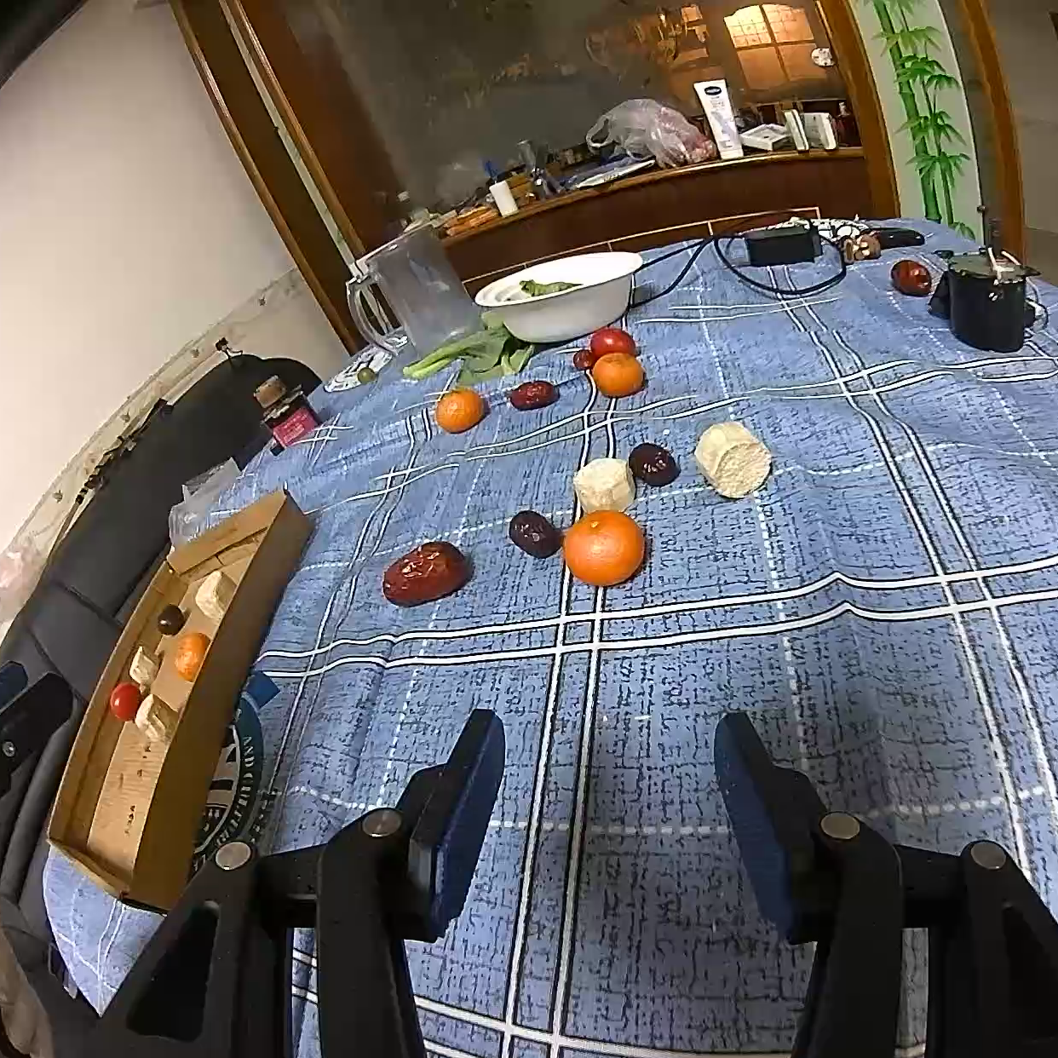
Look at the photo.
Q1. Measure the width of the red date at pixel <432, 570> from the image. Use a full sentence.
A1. The width across the red date at pixel <432, 570> works out to 27 mm.

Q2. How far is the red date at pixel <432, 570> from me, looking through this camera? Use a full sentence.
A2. The distance between the lens and the red date at pixel <432, 570> is 238 mm.

